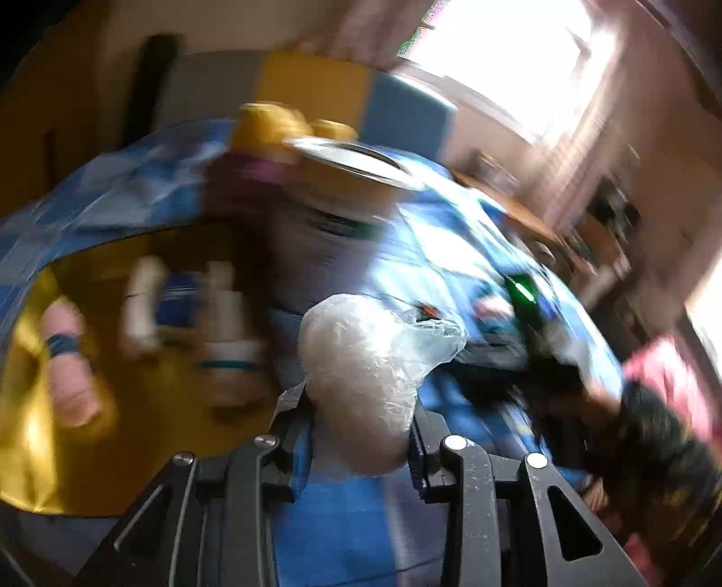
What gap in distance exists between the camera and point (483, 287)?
433 mm

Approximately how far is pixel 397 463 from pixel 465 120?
1576mm

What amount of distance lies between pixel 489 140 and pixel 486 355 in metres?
1.529

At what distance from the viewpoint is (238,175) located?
25.1cm

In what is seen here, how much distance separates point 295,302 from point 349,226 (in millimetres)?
108

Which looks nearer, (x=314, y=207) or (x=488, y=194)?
(x=314, y=207)

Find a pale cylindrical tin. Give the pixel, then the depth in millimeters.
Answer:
(330,225), 230 millimeters

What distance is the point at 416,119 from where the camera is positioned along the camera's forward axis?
84.5cm

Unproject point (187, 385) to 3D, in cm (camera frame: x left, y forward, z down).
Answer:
(14.8, 20.3, 6.1)

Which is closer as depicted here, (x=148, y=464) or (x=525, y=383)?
(x=148, y=464)

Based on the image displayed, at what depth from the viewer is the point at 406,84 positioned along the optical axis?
771mm

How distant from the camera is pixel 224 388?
18.6cm

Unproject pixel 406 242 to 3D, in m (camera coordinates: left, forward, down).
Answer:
(-0.090, 0.503, -0.138)

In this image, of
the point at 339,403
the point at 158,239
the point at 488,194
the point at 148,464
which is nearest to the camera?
the point at 339,403

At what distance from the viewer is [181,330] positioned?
0.211 m

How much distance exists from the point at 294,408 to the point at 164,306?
0.198 meters

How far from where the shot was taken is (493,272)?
0.543m

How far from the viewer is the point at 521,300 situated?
20.2 centimetres
